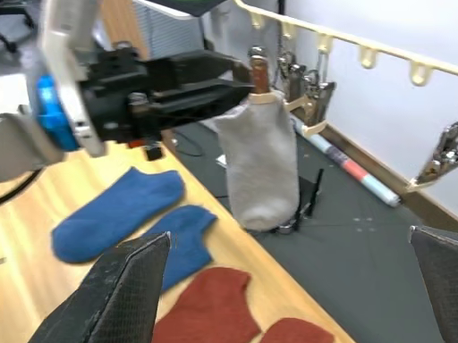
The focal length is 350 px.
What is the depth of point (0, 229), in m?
0.456
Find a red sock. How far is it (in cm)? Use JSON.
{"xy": [210, 324], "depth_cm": 36.1}
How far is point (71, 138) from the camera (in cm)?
23.0
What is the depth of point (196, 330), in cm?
35.8
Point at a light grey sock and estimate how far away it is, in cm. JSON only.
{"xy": [256, 133], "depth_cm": 31.9}
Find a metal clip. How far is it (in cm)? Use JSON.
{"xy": [446, 159], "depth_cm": 19.7}
